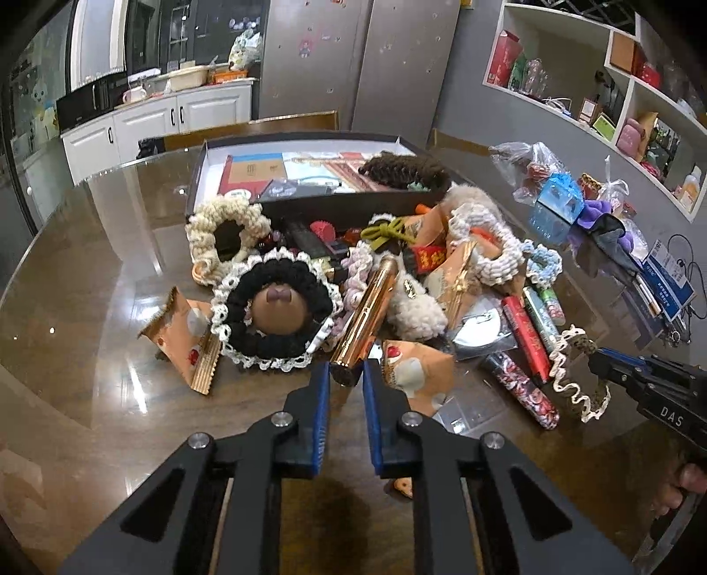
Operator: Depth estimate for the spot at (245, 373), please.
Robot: 5.8 in
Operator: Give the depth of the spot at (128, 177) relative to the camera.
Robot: 12.0 in
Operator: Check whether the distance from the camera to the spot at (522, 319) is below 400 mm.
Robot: Yes
